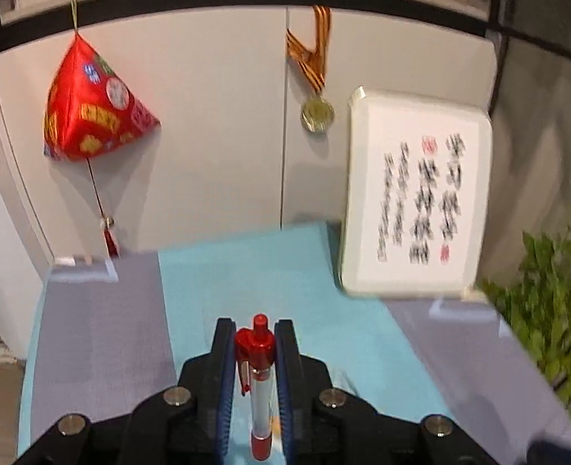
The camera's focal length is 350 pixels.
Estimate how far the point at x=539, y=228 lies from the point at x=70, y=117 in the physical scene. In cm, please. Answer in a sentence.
The distance from the point at x=70, y=117 to the point at x=539, y=228 is 101.3 cm.

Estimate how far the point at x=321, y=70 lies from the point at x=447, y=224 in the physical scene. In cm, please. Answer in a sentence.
The distance from the point at x=447, y=224 to the point at x=321, y=70 is 35.5 cm.

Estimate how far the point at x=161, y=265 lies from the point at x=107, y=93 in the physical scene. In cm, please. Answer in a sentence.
The distance from the point at x=107, y=93 to the point at x=161, y=265 is 25.8 cm.

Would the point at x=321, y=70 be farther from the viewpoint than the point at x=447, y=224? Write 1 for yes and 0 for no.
1

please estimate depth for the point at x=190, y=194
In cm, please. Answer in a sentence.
From the viewpoint of this photo, the point at x=190, y=194 is 66.2 cm away.

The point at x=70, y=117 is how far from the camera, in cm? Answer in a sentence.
Along the camera's viewing axis, the point at x=70, y=117 is 36.9 cm out.

